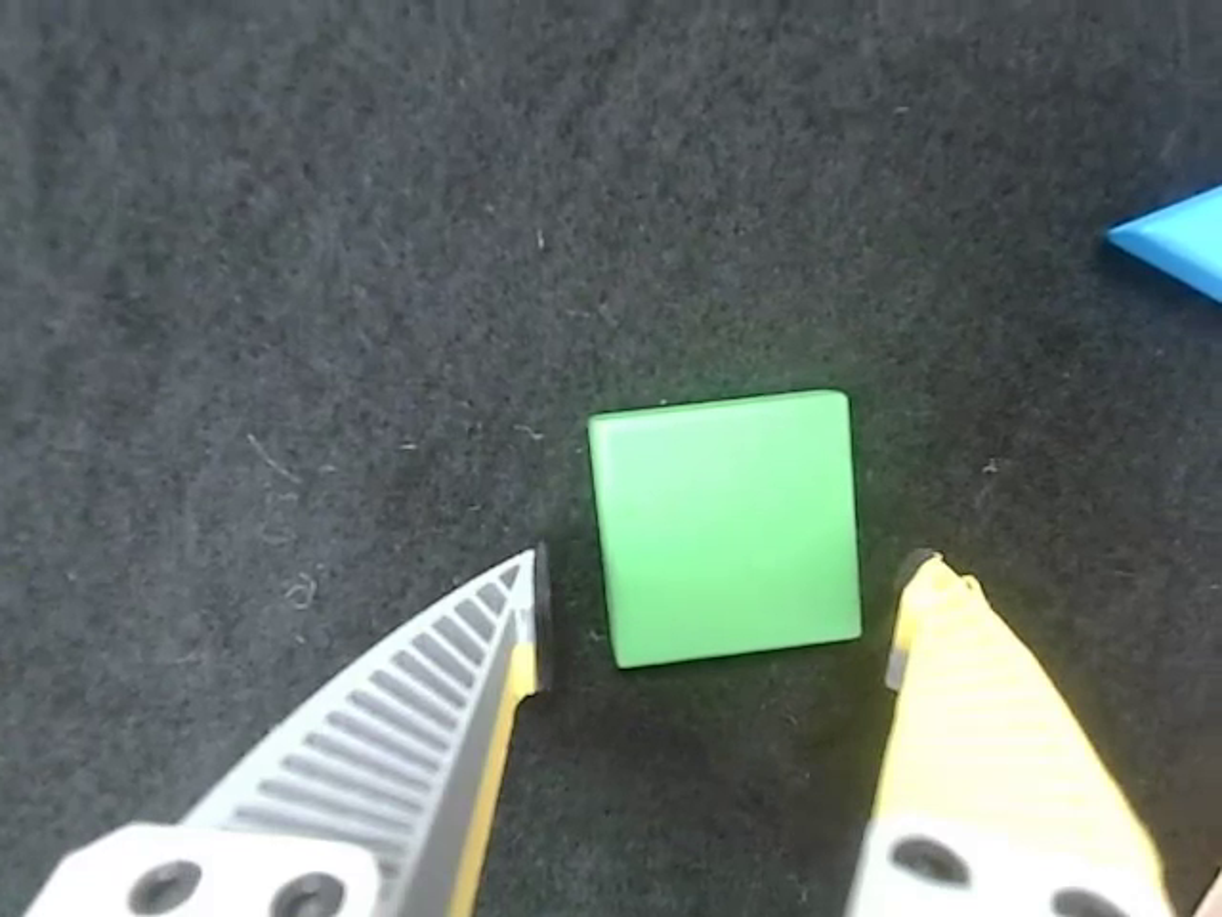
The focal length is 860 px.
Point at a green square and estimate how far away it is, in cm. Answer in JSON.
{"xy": [724, 526], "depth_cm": 12.7}
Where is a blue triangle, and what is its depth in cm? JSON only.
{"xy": [1169, 241], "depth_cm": 12.8}
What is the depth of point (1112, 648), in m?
0.144
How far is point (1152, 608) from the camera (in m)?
0.144
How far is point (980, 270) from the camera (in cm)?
13.6
